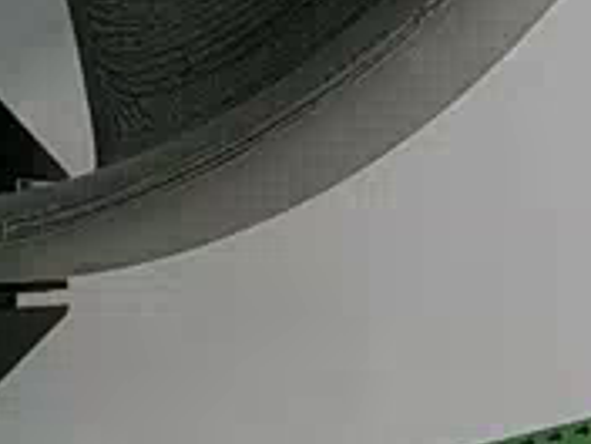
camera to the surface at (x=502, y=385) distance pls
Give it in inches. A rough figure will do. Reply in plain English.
Measured from the camera, the surface at (x=502, y=385) is 14 inches away.
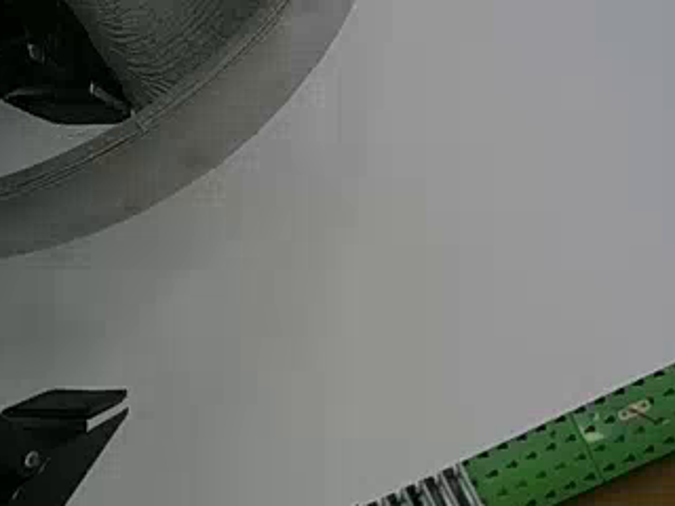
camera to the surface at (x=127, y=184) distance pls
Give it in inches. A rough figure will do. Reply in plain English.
Measured from the camera, the surface at (x=127, y=184) is 4 inches away.
